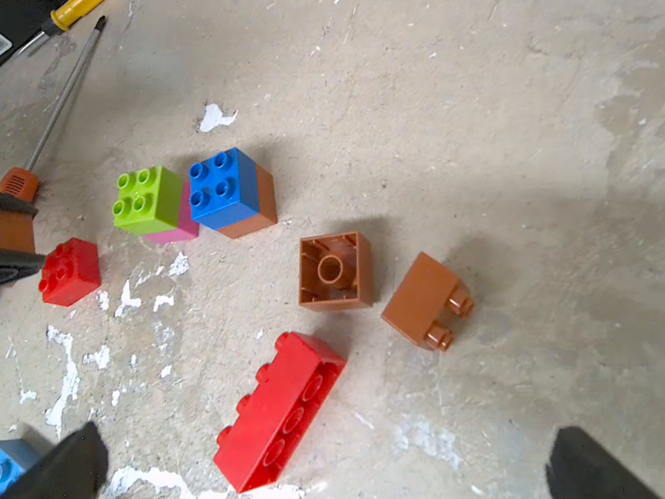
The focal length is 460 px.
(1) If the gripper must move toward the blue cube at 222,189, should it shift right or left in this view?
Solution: Left
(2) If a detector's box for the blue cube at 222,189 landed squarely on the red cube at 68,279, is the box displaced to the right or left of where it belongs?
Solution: Left
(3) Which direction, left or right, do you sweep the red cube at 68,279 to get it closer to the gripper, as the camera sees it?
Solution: Right
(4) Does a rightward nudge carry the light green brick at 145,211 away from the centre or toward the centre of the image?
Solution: Toward the centre
